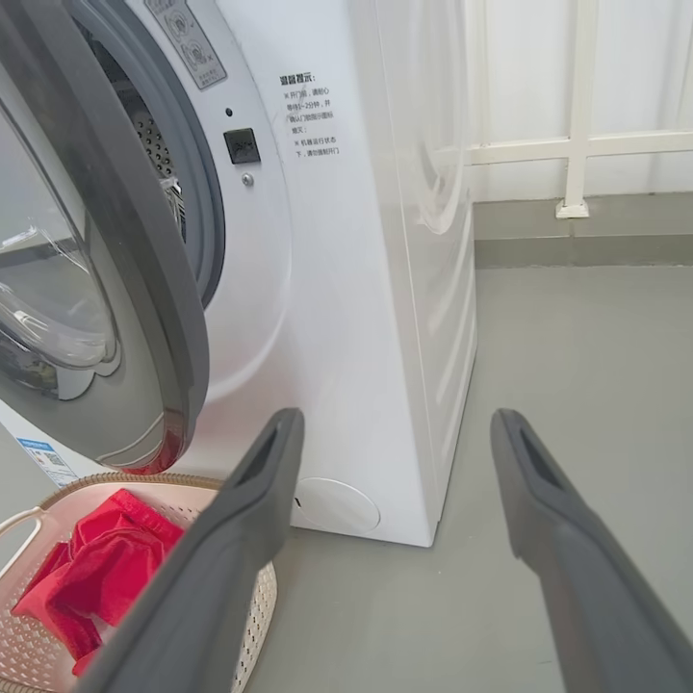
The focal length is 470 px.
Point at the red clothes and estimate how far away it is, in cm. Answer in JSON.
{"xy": [99, 568], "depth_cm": 40.0}
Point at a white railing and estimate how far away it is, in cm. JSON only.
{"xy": [583, 144], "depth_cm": 91.0}
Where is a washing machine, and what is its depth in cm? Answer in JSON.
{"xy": [364, 290], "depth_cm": 32.2}
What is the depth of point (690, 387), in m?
0.660
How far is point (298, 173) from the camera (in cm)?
28.6
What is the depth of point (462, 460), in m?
0.610
